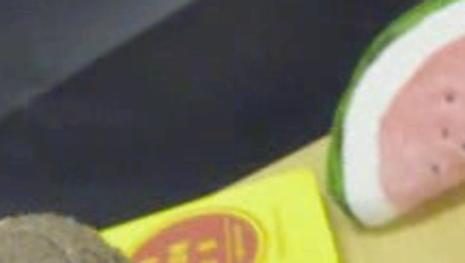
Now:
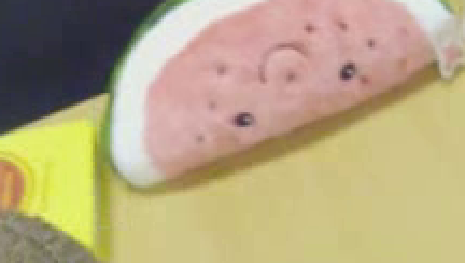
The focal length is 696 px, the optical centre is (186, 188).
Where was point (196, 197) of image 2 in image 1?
[433, 229]
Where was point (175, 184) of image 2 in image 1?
[409, 218]
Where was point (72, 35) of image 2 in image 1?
[267, 92]
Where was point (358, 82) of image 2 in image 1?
out of view
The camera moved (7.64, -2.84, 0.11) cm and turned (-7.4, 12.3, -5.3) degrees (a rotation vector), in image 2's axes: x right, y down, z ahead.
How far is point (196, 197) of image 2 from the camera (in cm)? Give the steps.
In image 1: (433, 229)
Lens distortion: too large to triangulate
Depth ~ 54.4 cm
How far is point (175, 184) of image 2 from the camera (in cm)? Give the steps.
In image 1: (409, 218)
Lens distortion: too large to triangulate
Depth ~ 56.4 cm
